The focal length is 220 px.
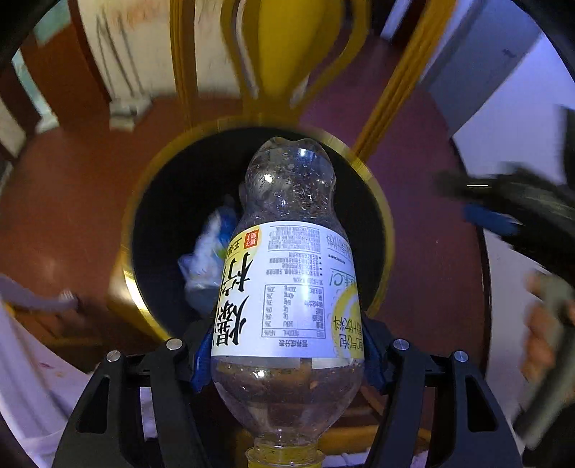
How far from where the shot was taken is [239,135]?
21.0 centimetres

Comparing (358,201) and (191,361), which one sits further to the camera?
(358,201)

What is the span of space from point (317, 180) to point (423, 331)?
106.1cm

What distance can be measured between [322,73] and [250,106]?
5.60 inches

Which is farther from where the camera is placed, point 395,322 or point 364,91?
point 364,91

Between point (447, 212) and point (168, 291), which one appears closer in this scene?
point (168, 291)

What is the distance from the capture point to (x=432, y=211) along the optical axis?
103.9 cm

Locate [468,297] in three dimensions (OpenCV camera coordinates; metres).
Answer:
(1.050, 0.309, 0.928)

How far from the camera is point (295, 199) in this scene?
0.103m

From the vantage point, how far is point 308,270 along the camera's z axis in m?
0.077

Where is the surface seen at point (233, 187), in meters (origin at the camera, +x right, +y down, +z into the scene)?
(-0.069, -0.072, 0.277)

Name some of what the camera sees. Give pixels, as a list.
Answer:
- clear plastic bottle [287,274]

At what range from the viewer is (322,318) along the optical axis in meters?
0.070

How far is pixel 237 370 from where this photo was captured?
0.061 metres

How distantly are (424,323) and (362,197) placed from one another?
968mm

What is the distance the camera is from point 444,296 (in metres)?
0.908

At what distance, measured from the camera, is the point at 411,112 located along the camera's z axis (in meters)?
1.317

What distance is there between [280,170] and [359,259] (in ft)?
0.485
